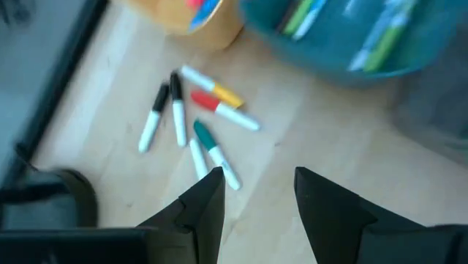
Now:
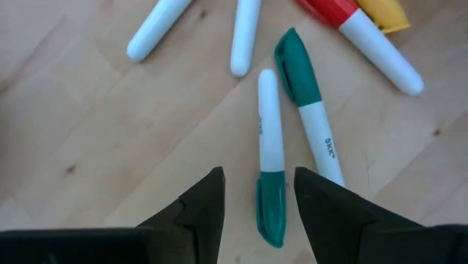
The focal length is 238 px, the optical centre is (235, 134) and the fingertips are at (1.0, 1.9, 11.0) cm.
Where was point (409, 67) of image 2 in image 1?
[248, 120]
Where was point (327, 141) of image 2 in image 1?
[222, 163]
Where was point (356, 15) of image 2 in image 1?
[220, 105]
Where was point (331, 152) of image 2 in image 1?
[225, 167]
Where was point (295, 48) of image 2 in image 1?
[199, 127]
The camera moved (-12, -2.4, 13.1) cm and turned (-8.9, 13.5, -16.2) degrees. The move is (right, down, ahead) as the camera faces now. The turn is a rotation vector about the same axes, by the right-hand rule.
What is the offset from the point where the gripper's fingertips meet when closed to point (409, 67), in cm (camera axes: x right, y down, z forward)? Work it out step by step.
In image 1: (248, 120)
Lens distortion: small
With the camera's turn undone = (248, 120) rotated by (8.9, -13.5, 16.2) degrees = (201, 78)
Disparity in x = 201 - 409 = -208 px
Pixels from centre = 201 - 235 = -34 px
Depth = (focal length * move right - pixels from centre * move ahead) / disparity = (238 * (-12) - (-34) * 13.1) / (-208) = (-2856 - (-445.4)) / (-208) = -2410.6 / (-208) = 11.6 cm
Right of the camera = (x - centre x) * depth / focal length = (409 - 235) * 11.6 / 238 = 8.5 cm
Down from the camera = (y - centre y) * depth / focal length = (67 - 134) * 11.6 / 238 = -3.3 cm
Offset = (right, down, depth) - fingertips = (8.5, -3.3, 11.6) - (1.0, 1.9, 11.0) = (7.5, -5.2, 0.6) cm
Would closing now pinch that exact spot? no
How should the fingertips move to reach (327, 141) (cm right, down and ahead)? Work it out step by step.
In image 1: (222, 163)
Lens distortion: small
With the camera's turn undone = (222, 163) rotated by (8.9, -13.5, 16.2) degrees = (162, 114)
Disparity in x = 162 - 327 = -165 px
Pixels from centre = 162 - 235 = -73 px
Depth = (focal length * move right - pixels from centre * move ahead) / disparity = (238 * (-12) - (-73) * 13.1) / (-165) = (-2856 - (-956.3)) / (-165) = -1899.7 / (-165) = 11.5 cm
Right of the camera = (x - centre x) * depth / focal length = (327 - 235) * 11.5 / 238 = 4.4 cm
Down from the camera = (y - centre y) * depth / focal length = (141 - 134) * 11.5 / 238 = 0.3 cm
Offset = (right, down, depth) - fingertips = (4.4, 0.3, 11.5) - (1.0, 1.9, 11.0) = (3.4, -1.6, 0.5) cm
Would closing now pinch that exact spot? maybe
